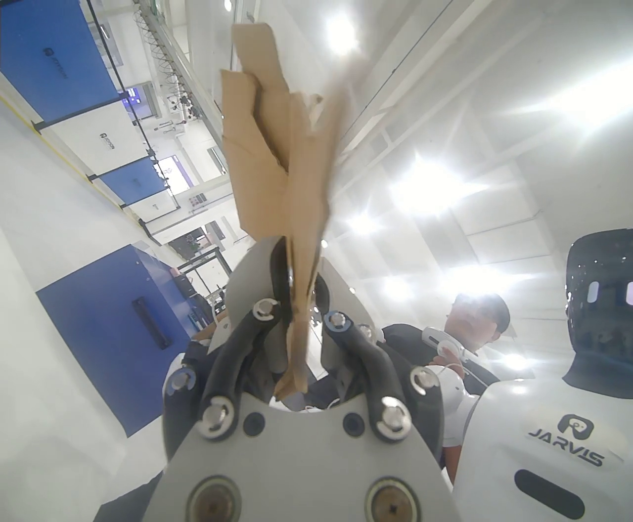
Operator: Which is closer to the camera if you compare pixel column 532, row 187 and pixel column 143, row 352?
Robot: pixel column 143, row 352
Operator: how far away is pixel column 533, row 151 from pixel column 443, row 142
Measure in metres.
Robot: about 1.23 m
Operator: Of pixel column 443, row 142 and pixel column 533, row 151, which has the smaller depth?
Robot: pixel column 533, row 151
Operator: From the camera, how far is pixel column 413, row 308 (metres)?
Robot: about 5.41 m
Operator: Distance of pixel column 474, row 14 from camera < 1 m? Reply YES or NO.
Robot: NO
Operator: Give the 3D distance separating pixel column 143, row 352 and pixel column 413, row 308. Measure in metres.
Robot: about 5.70 m
